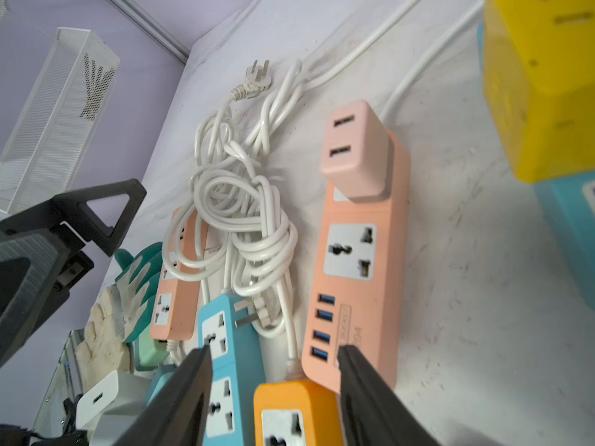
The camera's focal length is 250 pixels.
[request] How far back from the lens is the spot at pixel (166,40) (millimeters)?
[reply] 618 millimeters.
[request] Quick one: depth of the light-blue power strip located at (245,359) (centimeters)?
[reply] 20.7 centimeters.
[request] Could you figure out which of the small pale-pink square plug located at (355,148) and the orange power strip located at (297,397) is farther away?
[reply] The orange power strip.
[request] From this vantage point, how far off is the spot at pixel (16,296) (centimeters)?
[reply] 12.2 centimeters.
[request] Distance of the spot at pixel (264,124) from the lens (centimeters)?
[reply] 25.5 centimeters.
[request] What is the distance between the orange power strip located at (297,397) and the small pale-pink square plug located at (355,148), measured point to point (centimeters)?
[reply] 14.7 centimeters.
